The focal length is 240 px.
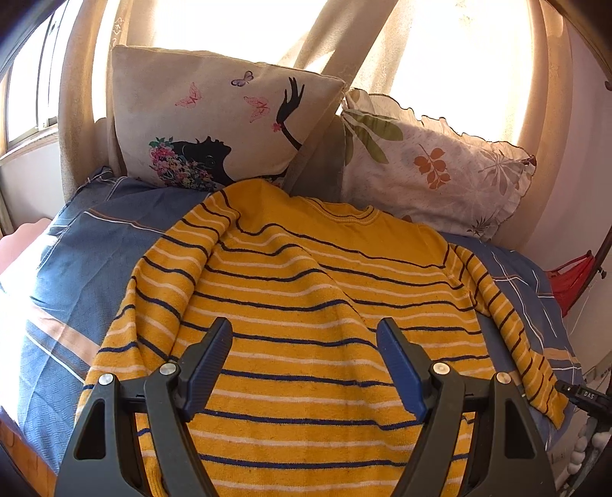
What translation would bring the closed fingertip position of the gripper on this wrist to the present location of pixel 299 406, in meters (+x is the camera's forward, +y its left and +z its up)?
(0.035, 0.004, -0.088)

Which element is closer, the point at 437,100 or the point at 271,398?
the point at 271,398

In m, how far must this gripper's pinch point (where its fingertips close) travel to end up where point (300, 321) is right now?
0.108

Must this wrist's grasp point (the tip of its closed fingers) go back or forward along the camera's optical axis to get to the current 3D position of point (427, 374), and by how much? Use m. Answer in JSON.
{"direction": "back", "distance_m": 0.063}

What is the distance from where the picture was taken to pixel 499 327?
254 millimetres

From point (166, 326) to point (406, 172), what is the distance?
16.61 inches

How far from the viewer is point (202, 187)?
387mm

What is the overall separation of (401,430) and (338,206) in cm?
35.5

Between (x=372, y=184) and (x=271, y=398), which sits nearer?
(x=271, y=398)

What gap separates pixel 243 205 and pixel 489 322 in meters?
0.441

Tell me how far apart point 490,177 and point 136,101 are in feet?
2.156

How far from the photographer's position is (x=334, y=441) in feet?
0.476

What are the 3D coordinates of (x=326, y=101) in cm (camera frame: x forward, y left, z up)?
(27.6, -3.0, 21.7)

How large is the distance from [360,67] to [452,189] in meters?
0.284

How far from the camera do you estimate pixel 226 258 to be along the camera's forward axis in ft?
0.931

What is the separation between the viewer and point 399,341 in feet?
0.291

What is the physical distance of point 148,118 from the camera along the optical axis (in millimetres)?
253

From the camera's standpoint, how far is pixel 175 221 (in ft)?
1.063

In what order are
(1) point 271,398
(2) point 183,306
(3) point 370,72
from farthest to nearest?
(3) point 370,72
(2) point 183,306
(1) point 271,398

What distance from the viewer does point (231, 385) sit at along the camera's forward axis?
17.2cm

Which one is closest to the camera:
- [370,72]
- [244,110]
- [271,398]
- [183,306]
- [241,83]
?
[271,398]

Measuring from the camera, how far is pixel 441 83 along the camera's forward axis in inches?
11.92

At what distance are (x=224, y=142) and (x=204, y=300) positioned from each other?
9.03 inches

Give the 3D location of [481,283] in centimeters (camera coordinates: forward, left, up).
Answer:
(31.2, -29.7, -4.4)

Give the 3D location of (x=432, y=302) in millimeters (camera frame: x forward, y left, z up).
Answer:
(276, -169, -60)

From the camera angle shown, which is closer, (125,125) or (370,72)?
(125,125)

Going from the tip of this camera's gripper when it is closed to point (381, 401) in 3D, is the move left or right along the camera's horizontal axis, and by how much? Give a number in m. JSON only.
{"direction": "right", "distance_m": 0.062}
